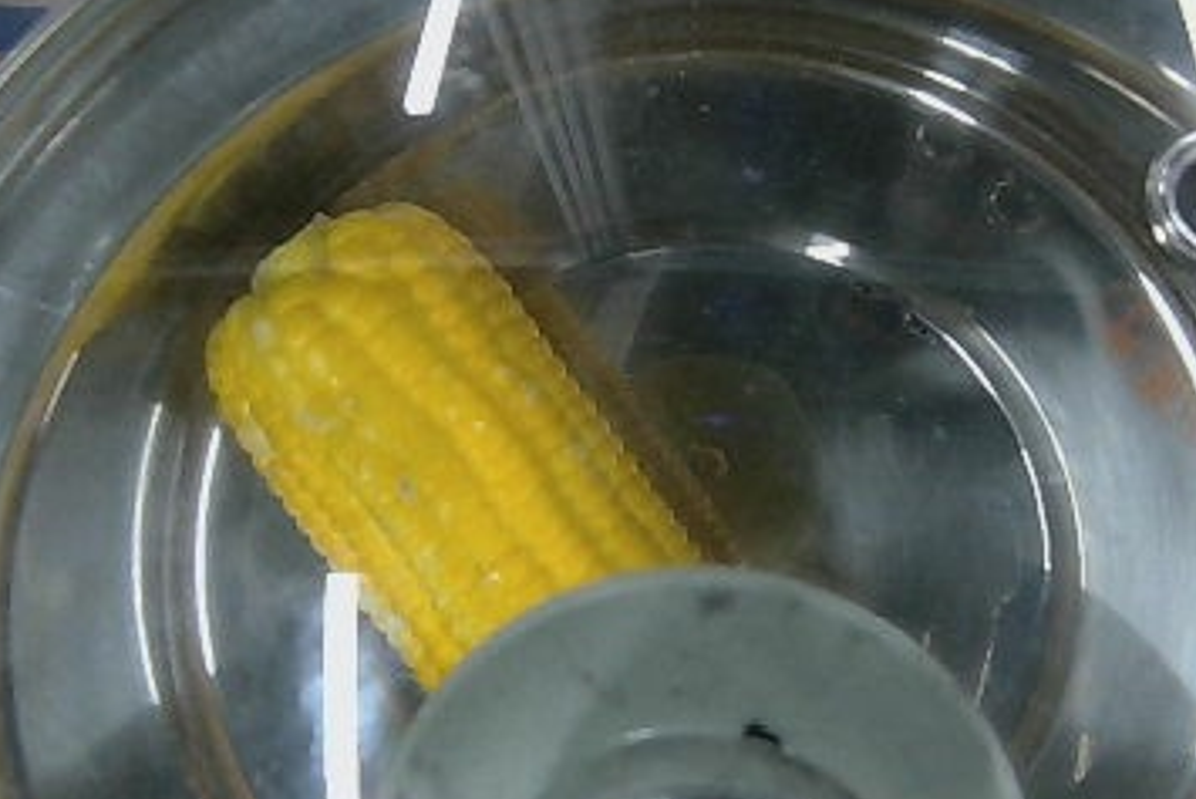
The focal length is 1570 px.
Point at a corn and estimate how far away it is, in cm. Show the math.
Pixel: (389, 382)
Edges: (307, 535), (554, 355)
Span in the image = √((554 - 307)² + (535 - 355)²) = 306 px
Physical span ≈ 5.0 cm
Depth = focal length × physical span / span in the image = 1570 × 5.0 / 306 = 25.7 cm
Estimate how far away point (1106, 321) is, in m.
0.263
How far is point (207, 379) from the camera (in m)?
0.247
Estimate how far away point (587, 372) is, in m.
0.274
